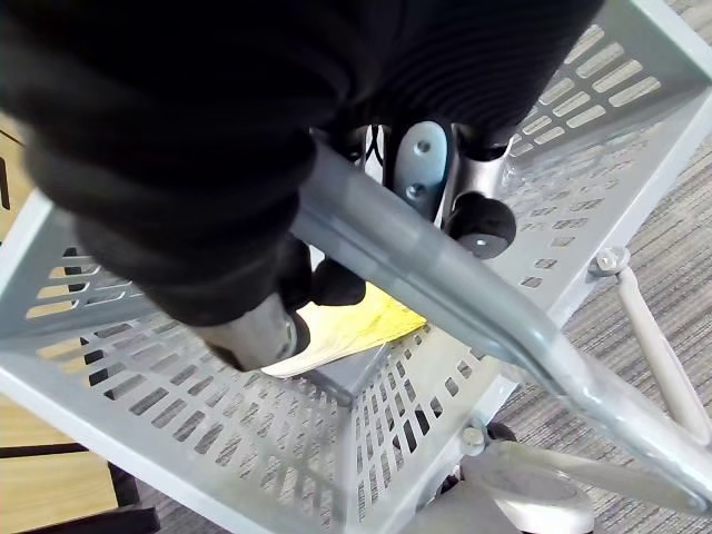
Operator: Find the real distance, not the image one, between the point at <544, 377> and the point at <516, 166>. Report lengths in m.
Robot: 0.300
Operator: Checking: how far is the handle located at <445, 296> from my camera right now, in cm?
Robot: 8.7
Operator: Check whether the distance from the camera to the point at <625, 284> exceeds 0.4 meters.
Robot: no
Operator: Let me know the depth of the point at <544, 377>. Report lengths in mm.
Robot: 95
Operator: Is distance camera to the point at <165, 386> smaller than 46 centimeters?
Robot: yes
